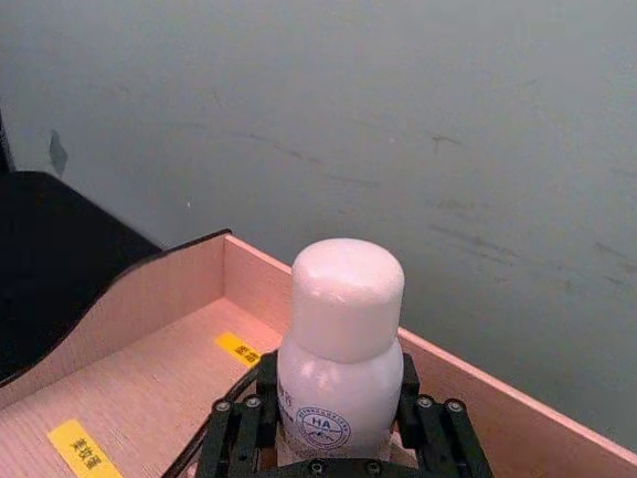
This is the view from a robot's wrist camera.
Question: does the facial cleanser located at column 340, row 350 sit further than 30 cm away from the lens
Answer yes or no.
Answer: No

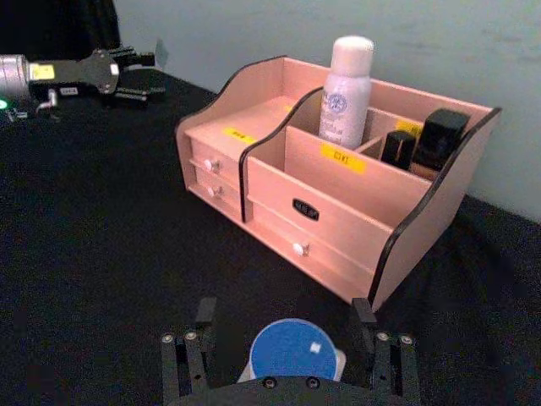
Question: does the little jar located at column 292, row 348 sit further than 30 cm away from the lens
Answer yes or no.
Answer: No

